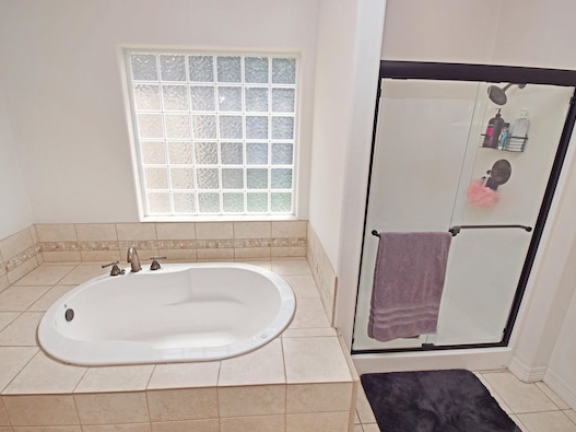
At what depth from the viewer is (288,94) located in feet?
6.60

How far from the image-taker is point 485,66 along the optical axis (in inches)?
52.6

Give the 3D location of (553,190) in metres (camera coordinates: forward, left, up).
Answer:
(1.55, -1.34, 0.13)

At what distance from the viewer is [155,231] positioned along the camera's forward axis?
6.80 feet

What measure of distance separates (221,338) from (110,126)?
158cm

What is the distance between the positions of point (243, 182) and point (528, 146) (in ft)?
5.70

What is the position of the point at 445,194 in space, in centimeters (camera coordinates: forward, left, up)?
(187, -97, 14)

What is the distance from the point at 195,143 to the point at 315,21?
108cm

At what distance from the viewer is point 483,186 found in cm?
186

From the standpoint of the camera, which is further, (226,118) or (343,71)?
(226,118)

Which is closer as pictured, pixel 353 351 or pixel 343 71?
pixel 343 71

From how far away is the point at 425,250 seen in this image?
1615mm

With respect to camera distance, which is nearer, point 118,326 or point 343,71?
point 343,71

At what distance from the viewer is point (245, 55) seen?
1896 millimetres

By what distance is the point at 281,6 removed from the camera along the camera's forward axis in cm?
176

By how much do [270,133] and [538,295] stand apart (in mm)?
1848

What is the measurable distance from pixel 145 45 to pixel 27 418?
6.42 feet

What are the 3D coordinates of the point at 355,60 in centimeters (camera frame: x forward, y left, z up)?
(119, -27, 62)

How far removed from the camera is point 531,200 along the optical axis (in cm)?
169

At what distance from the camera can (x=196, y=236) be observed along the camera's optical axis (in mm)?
2108

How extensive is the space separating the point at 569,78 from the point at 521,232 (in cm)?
80
